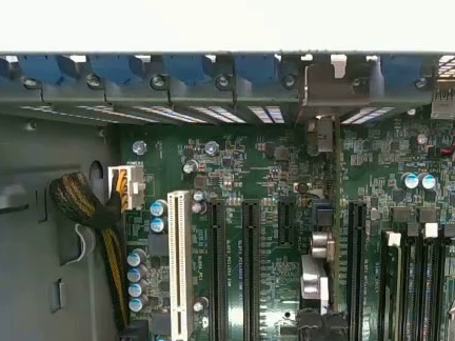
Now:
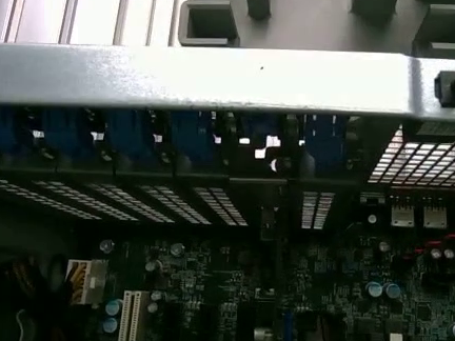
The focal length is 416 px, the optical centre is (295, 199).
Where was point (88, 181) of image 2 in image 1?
[138, 105]
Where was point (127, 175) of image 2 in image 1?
[183, 100]
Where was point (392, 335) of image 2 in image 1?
[427, 225]
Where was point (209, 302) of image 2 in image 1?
[248, 198]
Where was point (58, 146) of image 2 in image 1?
[105, 75]
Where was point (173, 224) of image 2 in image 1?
[205, 124]
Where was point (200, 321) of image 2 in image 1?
[242, 216]
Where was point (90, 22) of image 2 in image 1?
out of view
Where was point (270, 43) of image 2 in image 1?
out of view
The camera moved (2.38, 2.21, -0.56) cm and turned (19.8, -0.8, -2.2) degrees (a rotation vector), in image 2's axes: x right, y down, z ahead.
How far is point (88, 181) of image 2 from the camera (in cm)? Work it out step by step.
In image 1: (138, 105)
Lens distortion: small
Corrected for the turn = (138, 105) rotated by (-19.8, 0.8, 2.2) degrees = (148, 245)
Disparity in y = 245 - 181 = 64 px
Pixels from centre = 245 - 199 = 46 px
Depth = (focal length * move down - pixels from centre * move ahead) / disparity = (416 * 2.21 - 46 * (-0.56)) / 64 = (919.36 - (-25.76)) / 64 = 945.12 / 64 = 14.8 cm
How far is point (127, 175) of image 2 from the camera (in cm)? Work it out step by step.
In image 1: (183, 100)
Lens distortion: small
Corrected for the turn = (183, 100) rotated by (-19.8, 0.8, 2.2) degrees = (193, 242)
Disparity in y = 242 - 175 = 67 px
Pixels from centre = 242 - 199 = 43 px
Depth = (focal length * move down - pixels from centre * move ahead) / disparity = (416 * 2.21 - 43 * (-0.56)) / 67 = (919.36 - (-24.08)) / 67 = 943.44 / 67 = 14.1 cm
